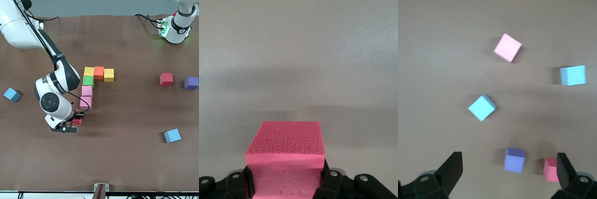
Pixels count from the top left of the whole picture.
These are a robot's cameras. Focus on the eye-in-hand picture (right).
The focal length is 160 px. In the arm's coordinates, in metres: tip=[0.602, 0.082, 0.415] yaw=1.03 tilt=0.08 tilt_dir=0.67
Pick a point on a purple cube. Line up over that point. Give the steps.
Purple cube: at (514, 159)
Where the gripper would land: (507, 105)
Gap right in the image ≈ 0.019 m
Gap up in the image ≈ -0.182 m
Image right, in the arm's axes = (cos(yaw), sin(yaw)) = (cos(1.03), sin(1.03)) = (0.515, 0.857)
Image up, in the arm's axes = (-sin(yaw), cos(yaw)) = (-0.857, 0.515)
Move = gap right × image right + gap up × image up = 0.019 × (0.515, 0.857) + (-0.182) × (-0.857, 0.515) = (0.166, -0.077) m
New position = tip + move = (0.602, 0.082) + (0.166, -0.077) = (0.768, 0.005) m
Length of the move = √(0.166² + (-0.077)²) = 0.183 m
Already lined up (within 0.02 m)? 0.183 ≥ 0.02, so no
